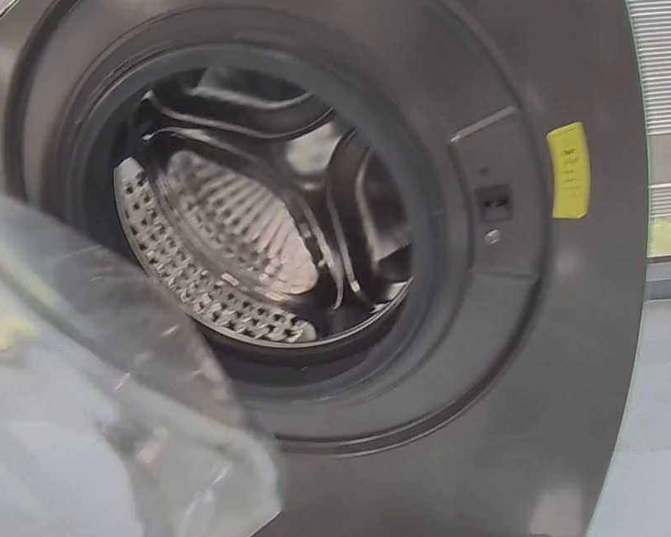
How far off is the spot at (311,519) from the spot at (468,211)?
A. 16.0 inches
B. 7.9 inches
A
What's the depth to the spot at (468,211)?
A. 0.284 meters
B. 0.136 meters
A
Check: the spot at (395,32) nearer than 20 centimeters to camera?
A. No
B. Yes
A
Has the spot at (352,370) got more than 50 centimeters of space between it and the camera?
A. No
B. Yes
A
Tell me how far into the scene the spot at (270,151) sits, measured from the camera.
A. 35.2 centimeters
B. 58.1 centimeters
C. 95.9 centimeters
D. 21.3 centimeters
B
